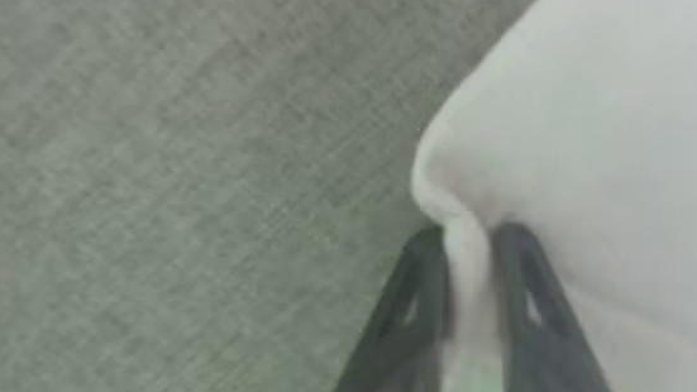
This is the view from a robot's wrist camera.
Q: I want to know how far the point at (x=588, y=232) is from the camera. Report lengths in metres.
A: Its depth is about 0.091 m.
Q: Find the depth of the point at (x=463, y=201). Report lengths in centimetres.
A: I'd say 9.3 cm.
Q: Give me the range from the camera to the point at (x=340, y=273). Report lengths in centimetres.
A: Its depth is about 10.0 cm.
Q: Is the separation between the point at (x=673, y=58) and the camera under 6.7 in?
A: yes
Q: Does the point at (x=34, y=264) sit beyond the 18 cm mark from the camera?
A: no
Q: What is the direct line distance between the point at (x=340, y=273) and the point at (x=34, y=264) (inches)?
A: I'd say 1.9 in.
